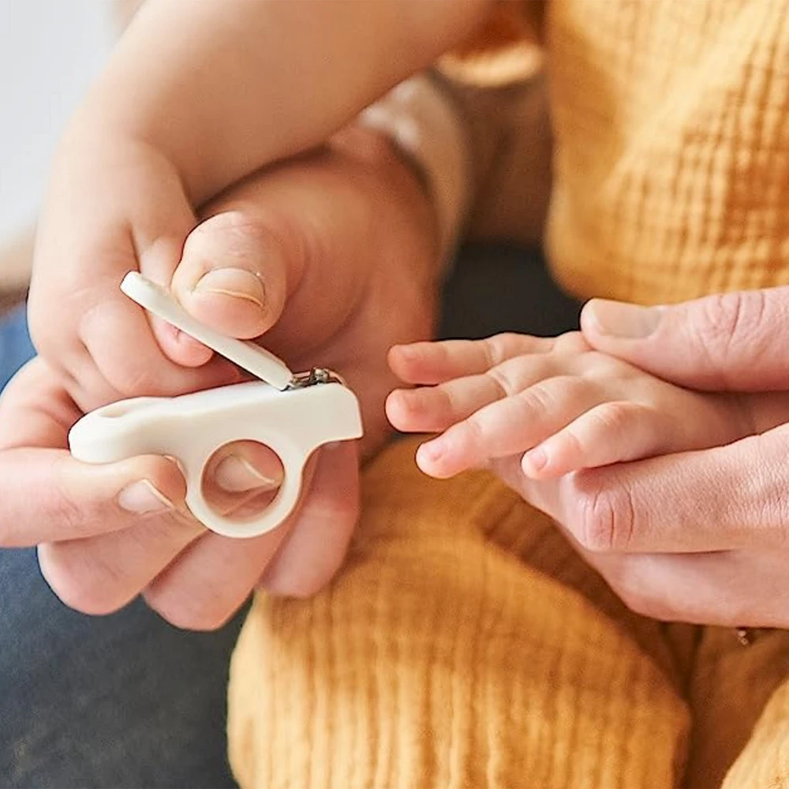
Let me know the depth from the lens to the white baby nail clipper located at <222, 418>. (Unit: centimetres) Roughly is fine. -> Somewhere near 35 cm.
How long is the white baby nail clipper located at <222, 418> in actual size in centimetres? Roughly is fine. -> Roughly 5 cm.
